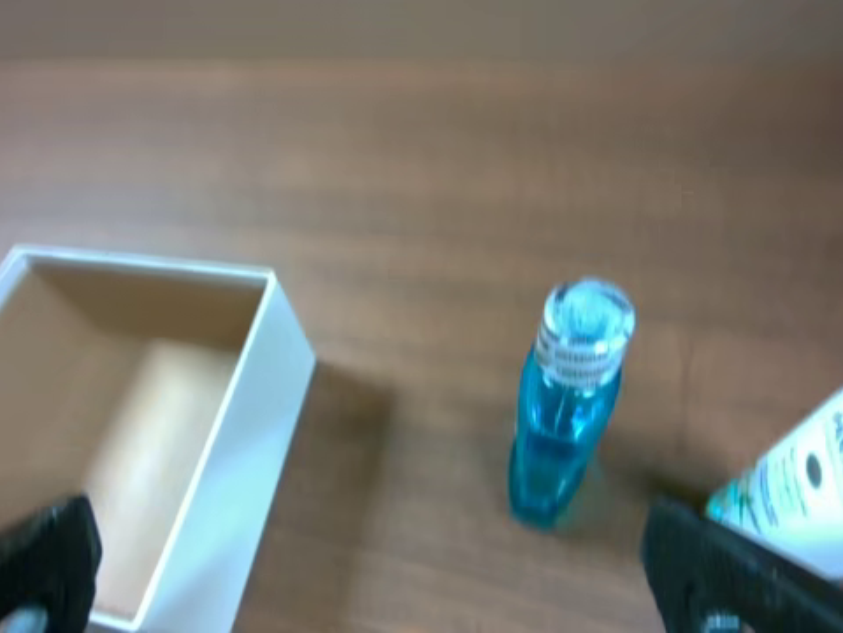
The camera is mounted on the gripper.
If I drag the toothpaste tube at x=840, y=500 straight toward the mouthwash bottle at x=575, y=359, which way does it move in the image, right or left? left
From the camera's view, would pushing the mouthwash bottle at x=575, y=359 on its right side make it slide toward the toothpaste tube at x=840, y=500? no
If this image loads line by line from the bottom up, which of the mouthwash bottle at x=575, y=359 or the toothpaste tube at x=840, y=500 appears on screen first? the toothpaste tube
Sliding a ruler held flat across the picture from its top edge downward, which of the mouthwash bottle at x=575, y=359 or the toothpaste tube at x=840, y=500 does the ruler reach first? the mouthwash bottle
